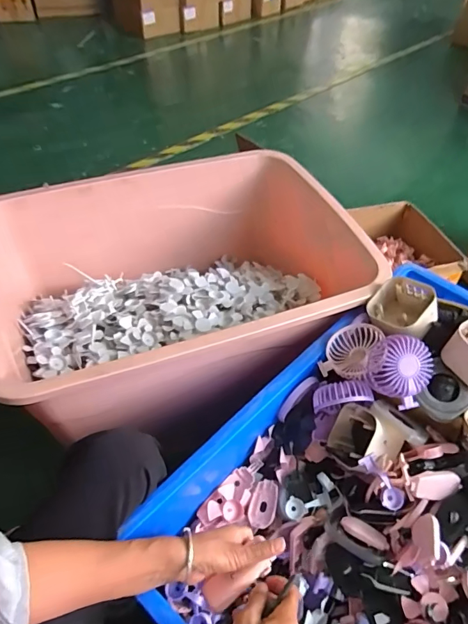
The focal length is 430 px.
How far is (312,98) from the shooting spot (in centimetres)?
222.8

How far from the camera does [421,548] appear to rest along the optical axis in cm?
49.4

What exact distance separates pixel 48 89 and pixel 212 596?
245.9cm

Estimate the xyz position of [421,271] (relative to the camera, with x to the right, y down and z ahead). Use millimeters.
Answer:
(343, -71, 785)

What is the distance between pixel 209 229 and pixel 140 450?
0.67 m

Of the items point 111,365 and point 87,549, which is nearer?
point 87,549

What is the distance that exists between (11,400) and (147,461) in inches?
8.28

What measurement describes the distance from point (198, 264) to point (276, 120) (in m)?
1.29

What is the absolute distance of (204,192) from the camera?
3.267 ft

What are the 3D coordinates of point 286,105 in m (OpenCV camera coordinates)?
(0.259, -0.994, 2.228)

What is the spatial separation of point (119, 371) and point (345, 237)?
519 millimetres

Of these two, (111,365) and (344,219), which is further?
(344,219)

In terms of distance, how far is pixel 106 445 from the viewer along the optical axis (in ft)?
1.59

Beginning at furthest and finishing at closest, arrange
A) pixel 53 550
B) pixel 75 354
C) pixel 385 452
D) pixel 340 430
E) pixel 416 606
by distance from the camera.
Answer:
pixel 75 354 → pixel 340 430 → pixel 385 452 → pixel 416 606 → pixel 53 550

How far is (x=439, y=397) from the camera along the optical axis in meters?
0.60

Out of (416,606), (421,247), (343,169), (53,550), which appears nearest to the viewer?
(53,550)

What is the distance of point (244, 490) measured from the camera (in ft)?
2.02

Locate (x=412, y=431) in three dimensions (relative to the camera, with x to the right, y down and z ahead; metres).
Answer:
(0.248, 0.167, 0.572)

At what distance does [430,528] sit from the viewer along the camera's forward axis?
1.652 feet

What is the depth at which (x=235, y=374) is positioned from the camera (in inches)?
29.67

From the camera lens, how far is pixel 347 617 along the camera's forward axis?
0.52 meters

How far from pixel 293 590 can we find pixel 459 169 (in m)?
1.90

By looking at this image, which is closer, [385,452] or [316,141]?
[385,452]
